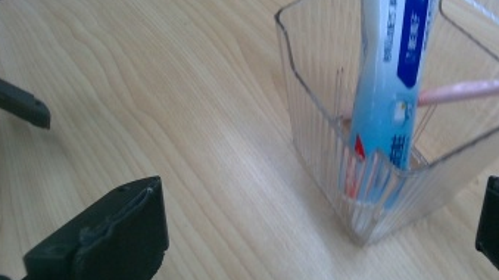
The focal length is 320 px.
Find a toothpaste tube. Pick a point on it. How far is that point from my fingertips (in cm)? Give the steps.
Where the fingertips would meet: pixel (317, 186), depth ≈ 11.2 cm
Toothpaste tube: pixel (398, 11), depth ≈ 14.6 cm
Ahead = object depth − fingertip depth = 14.6 − 11.2 = 3.4 cm
Right of the fingertips ≈ 4.0 cm
Down from the fingertips ≈ -7.8 cm
Total distance = √(ahead² + right² + down²) = √(3.4² + 4.0² + (-7.8)²) = 9.4 cm
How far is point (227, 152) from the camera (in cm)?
24.7
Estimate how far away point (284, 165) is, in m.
0.239
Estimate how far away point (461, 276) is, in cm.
19.4
